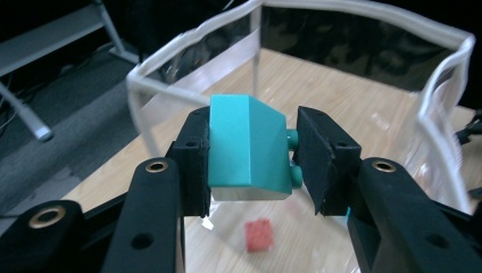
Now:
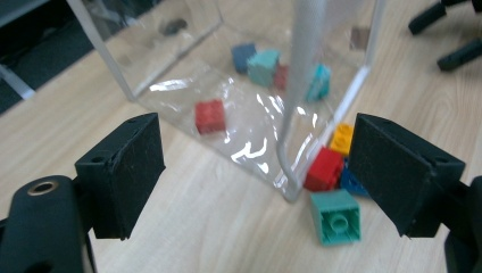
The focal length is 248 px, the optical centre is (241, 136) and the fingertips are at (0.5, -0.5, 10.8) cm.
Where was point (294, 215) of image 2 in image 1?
out of view
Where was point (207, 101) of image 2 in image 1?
[256, 221]
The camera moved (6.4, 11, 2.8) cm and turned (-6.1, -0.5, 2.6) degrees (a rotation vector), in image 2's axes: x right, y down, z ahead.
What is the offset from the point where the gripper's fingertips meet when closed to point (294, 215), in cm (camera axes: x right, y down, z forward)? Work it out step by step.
In image 1: out of view, so can't triangulate
Estimated depth ≈ 22.0 cm
Right of the camera = (x − centre x) × depth / focal length = (294 − 241) × 22.0 / 248 = 4.7 cm
Down from the camera = (y − centre y) × depth / focal length = (215 − 136) × 22.0 / 248 = 7.0 cm
Offset = (right, down, depth) − fingertips = (4.7, 7.0, 22.0) − (0.5, -0.5, 10.8) = (4.2, 7.5, 11.2) cm
Between the fingers? no
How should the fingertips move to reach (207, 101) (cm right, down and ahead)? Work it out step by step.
In image 1: (256, 221)
Lens distortion: small
Without the rotation = (256, 221) rotated by (6.1, 0.5, -2.6) degrees = (261, 192)
Parallax in y = 192 − 101 = 91 px
Pixels from centre = 192 − 136 = 56 px
Depth = (focal length × move down − pixels from centre × move ahead) / parallax = (248 × 11 − 56 × 2.8) / 91 = (2728 − 156.8) / 91 = 2571.2 / 91 = 28.3 cm
Right of the camera = (x − centre x) × depth / focal length = (207 − 241) × 28.3 / 248 = -3.9 cm
Down from the camera = (y − centre y) × depth / focal length = (101 − 136) × 28.3 / 248 = -4.0 cm
Offset = (right, down, depth) − fingertips = (-3.9, -4.0, 28.3) − (0.5, -0.5, 10.8) = (-4.4, -3.5, 17.5) cm
Between the fingers? no
